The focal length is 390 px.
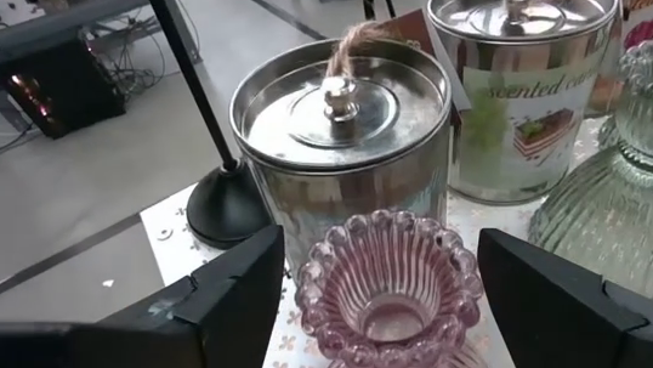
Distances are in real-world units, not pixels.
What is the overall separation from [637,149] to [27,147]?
9.329 ft

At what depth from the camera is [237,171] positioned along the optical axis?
217mm

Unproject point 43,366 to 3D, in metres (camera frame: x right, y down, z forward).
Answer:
(-0.026, 0.016, 0.037)

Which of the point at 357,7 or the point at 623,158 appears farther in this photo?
the point at 357,7

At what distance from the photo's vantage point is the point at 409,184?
122mm

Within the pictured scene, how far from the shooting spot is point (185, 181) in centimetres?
183.2

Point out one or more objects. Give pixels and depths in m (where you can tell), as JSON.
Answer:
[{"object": "pinkish ribbed glass holder", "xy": [387, 290]}, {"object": "thin black candlestick", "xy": [226, 207], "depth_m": 0.215}, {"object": "greenish glass holder", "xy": [618, 193]}]

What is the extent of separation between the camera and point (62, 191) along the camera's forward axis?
1957 mm

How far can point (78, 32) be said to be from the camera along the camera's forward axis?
216.4 cm

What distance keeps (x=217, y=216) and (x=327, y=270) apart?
0.127 metres

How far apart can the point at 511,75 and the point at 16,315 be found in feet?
5.892

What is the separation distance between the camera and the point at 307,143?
0.123 m

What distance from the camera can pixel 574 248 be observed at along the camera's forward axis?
0.516 feet

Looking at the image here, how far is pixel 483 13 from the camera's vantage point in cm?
16.9

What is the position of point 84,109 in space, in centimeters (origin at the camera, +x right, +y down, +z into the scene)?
(-138.2, -42.4, 230.8)

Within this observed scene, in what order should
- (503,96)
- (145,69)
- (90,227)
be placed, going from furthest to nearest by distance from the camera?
(145,69)
(90,227)
(503,96)

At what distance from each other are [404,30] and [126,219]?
180.1cm

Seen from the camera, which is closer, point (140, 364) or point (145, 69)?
point (140, 364)
